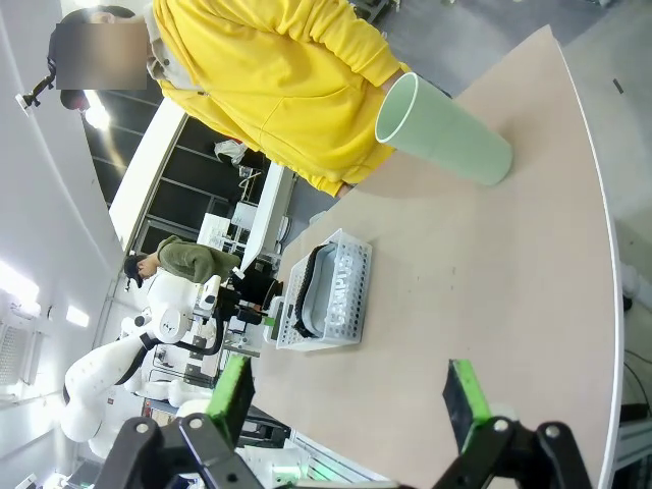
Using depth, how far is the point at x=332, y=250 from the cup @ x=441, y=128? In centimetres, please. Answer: ~38.7 cm
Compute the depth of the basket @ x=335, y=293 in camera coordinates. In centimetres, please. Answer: ~65.3 cm
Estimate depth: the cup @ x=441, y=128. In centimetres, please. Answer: ~36.8 cm
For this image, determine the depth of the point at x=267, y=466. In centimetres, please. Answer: ~93.5 cm
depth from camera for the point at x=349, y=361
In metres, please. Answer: ~0.646 m
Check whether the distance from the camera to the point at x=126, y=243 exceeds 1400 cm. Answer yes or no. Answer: no
